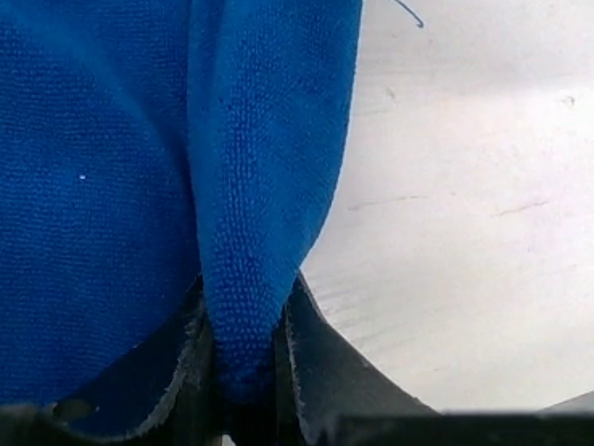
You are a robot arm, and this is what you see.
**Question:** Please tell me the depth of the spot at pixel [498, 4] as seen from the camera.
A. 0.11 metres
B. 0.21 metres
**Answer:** B. 0.21 metres

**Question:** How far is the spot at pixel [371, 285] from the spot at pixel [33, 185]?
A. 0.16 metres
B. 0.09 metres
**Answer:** B. 0.09 metres

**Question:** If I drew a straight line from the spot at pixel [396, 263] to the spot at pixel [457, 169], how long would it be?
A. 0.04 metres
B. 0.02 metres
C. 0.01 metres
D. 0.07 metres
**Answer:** A. 0.04 metres

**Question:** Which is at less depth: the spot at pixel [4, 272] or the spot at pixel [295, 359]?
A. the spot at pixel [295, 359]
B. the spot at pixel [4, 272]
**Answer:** A. the spot at pixel [295, 359]

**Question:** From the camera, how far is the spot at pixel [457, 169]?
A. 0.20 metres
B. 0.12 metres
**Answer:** A. 0.20 metres

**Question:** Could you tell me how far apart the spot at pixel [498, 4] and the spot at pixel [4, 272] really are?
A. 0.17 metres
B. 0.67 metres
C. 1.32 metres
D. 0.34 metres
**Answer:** A. 0.17 metres

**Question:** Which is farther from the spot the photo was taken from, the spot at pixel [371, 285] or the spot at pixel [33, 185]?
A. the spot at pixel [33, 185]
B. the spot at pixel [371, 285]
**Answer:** B. the spot at pixel [371, 285]

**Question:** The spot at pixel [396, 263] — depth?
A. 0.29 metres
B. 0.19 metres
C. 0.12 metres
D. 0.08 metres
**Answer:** B. 0.19 metres

